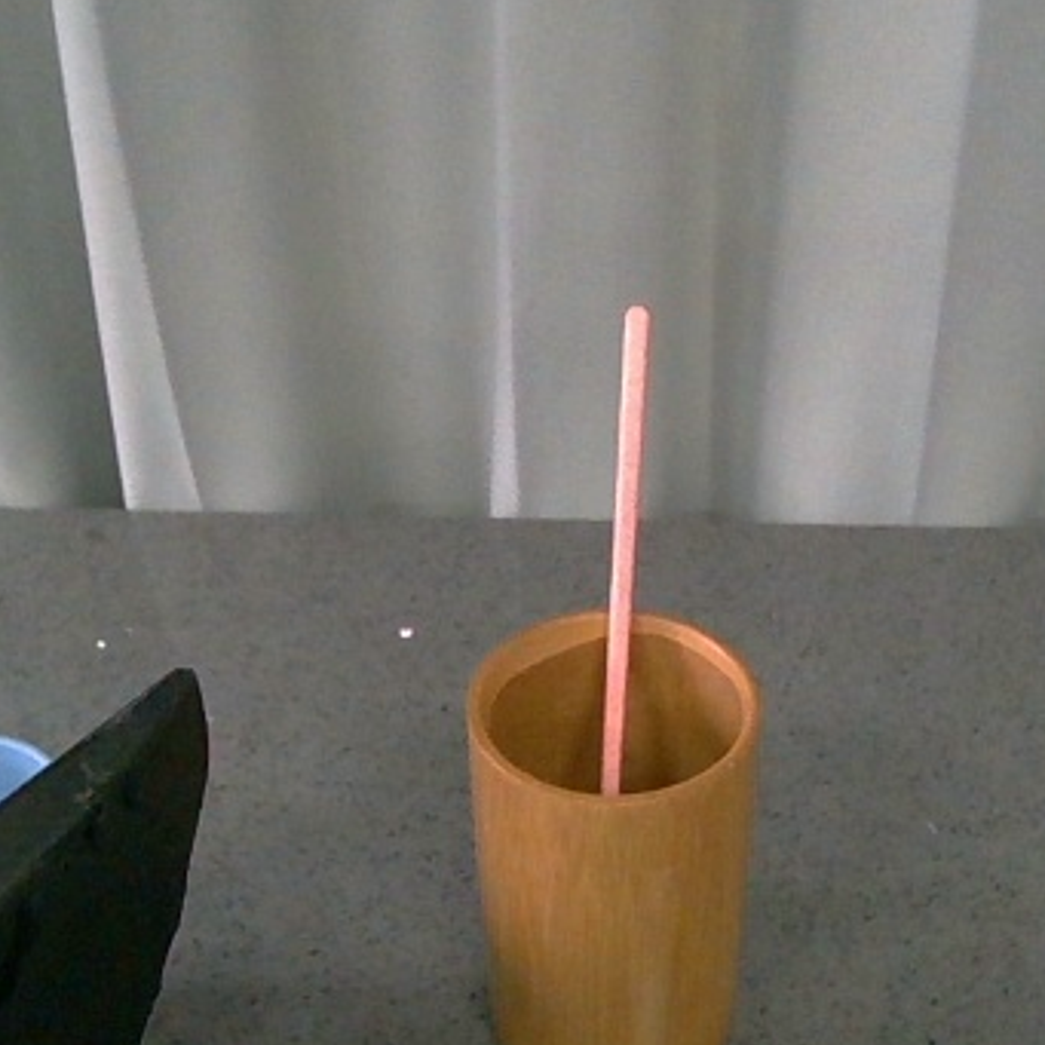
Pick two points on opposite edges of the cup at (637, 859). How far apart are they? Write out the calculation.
True span ≈ 7.4 cm
Endpoints: (479, 859), (746, 859)
Span in the image = 746 - 479 = 267 px
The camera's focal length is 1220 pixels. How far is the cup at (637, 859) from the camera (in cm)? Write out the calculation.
Depth = focal length * true span / span in the image = 1220 * 7.4 / 267 = 33.8 cm
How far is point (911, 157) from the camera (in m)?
0.541
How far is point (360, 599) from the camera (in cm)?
59.6
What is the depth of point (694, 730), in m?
0.376
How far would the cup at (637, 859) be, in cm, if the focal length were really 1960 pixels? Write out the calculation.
Depth = focal length * true span / span in the image = 1960 * 7.4 / 267 = 54.3 cm
